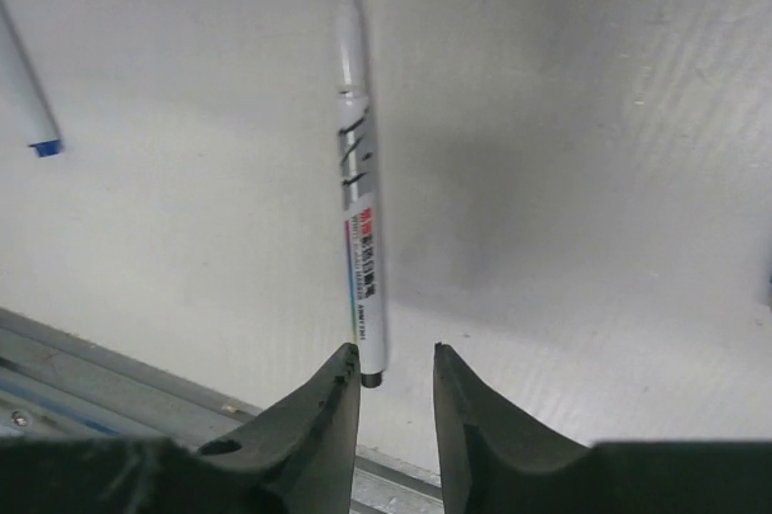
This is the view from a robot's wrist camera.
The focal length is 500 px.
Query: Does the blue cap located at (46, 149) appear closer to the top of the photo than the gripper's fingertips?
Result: yes
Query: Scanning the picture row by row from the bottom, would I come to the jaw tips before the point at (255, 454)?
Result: no
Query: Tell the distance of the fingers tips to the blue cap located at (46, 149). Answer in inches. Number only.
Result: 6.0
